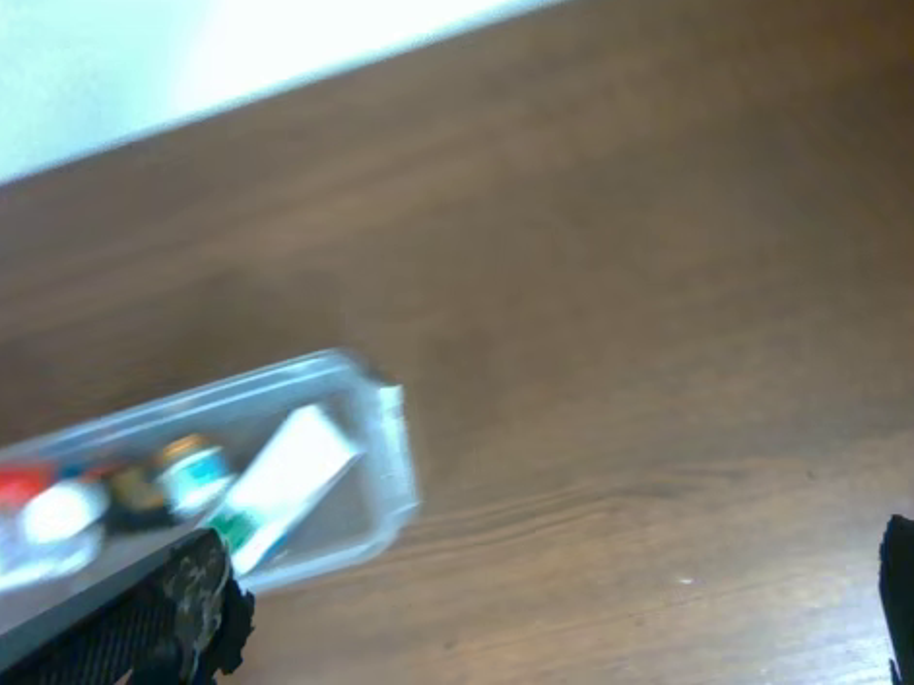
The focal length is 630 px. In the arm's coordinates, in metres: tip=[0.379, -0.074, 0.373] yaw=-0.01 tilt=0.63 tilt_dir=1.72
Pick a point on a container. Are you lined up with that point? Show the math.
Container: pixel (235, 410)
Spot straight below the gripper: (589, 478)
Offset right in the image ≈ -0.265 m
Offset up in the image ≈ 0.047 m
Image right, in the arm's axes = (cos(yaw), sin(yaw)) = (cos(-0.01), sin(-0.01)) = (1.000, -0.010)
Image up, in the arm's axes = (-sin(yaw), cos(yaw)) = (0.010, 1.000)
Move = offset right · image right + offset up · image up = -0.265 · (1.000, -0.010) + 0.047 · (0.010, 1.000) = (-0.265, 0.050) m
New position = tip + move = (0.379, -0.074) + (-0.265, 0.050) = (0.114, -0.024) m
Distance to move = √((-0.265)² + 0.050²) = 0.270 m
Lined up (within 0.02 m)? 0.270 ≥ 0.02, so no
